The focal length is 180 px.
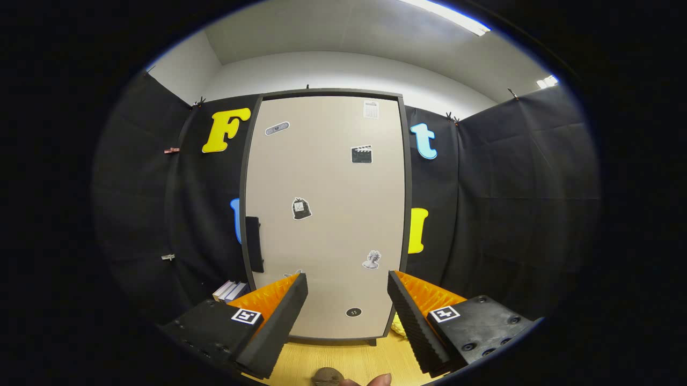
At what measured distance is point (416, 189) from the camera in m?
0.957

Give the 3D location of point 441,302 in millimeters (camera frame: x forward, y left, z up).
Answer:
(81, -59, -74)

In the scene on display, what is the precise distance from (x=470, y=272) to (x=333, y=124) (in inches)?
41.40

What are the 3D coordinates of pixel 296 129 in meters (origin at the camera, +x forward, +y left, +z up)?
(0.353, 0.115, 0.181)

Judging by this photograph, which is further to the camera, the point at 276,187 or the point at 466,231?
the point at 466,231

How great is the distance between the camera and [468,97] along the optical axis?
105.0 cm

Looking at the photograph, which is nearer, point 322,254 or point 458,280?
point 322,254

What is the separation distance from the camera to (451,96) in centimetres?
102.2

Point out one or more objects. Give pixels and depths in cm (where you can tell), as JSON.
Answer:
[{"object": "light wooden floor", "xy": [349, 359]}, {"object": "shoe cabinet", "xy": [327, 214], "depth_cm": 35.6}, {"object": "dark handle", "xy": [254, 244], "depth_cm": 34.7}]

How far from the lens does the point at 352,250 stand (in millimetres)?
359

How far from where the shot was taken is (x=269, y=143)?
0.351m

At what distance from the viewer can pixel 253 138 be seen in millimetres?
350

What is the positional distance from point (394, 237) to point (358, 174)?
0.173m

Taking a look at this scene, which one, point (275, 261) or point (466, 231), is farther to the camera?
point (466, 231)

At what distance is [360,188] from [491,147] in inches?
33.41

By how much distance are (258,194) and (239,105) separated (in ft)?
2.761

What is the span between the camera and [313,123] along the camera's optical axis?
354 mm

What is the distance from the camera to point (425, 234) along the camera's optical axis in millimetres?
969
